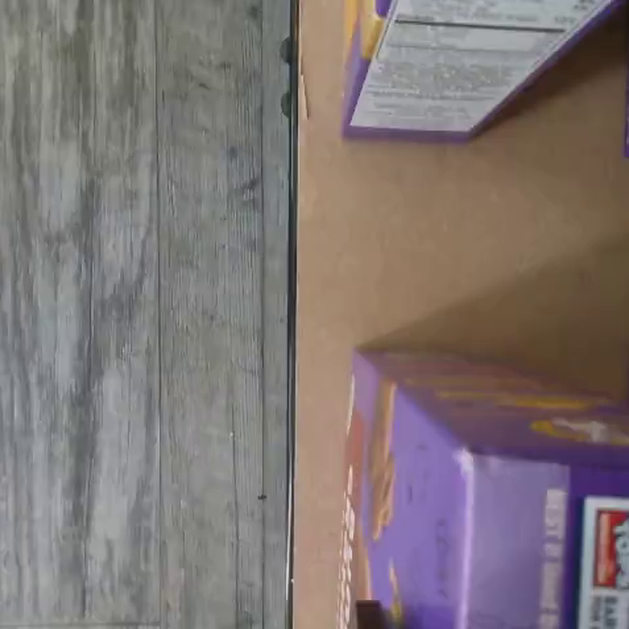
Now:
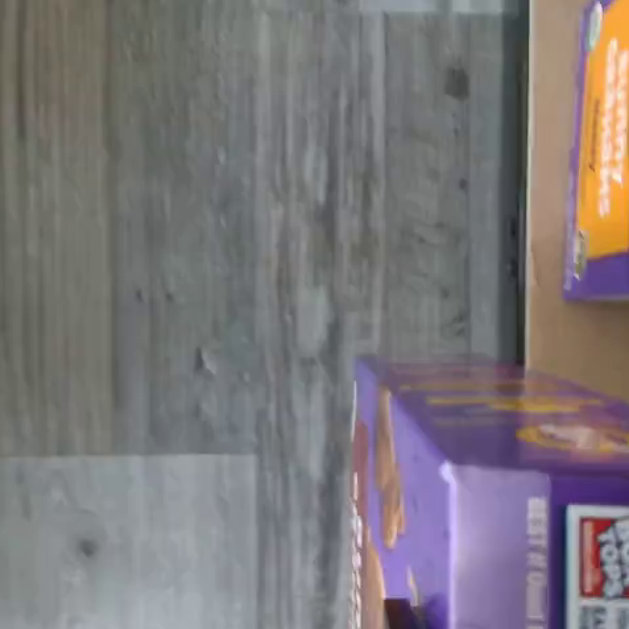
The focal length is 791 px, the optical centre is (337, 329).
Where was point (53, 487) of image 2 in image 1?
out of view
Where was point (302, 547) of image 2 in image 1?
[47, 472]
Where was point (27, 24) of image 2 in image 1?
out of view
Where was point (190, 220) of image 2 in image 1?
out of view
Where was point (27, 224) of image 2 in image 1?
out of view
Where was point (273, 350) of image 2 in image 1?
[8, 221]
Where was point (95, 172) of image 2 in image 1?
out of view
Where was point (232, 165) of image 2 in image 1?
out of view
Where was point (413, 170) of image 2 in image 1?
out of view
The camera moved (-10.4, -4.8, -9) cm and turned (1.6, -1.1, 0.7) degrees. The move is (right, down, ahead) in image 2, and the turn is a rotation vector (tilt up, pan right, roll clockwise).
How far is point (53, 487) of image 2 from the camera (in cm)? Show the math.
Match in image 1: out of view, so can't triangulate
Depth ≈ 44.8 cm
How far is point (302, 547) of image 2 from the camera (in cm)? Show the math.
Match in image 1: (47, 472)
Lens distortion: small
Without the rotation = (47, 472) rotated by (-1.6, 1.1, -0.7) degrees = (64, 497)
Disparity in x = 64 − 302 = -238 px
Pixels from centre = 64 − 337 = -273 px
Depth = (focal length × move right − pixels from centre × move ahead) / disparity = (791 × (-10.4) − (-273) × (-9)) / (-238) = (-8226.4 − 2457) / (-238) = -10683.4 / (-238) = 44.9 cm
